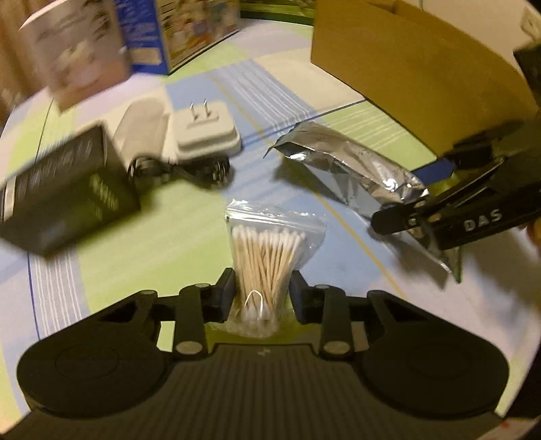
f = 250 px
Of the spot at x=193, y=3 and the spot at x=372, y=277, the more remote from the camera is the spot at x=193, y=3.
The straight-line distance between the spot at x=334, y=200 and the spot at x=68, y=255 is 24.9 cm.
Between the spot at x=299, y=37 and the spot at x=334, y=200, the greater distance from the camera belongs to the spot at x=299, y=37.
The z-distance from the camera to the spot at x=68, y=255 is 18.0 cm.
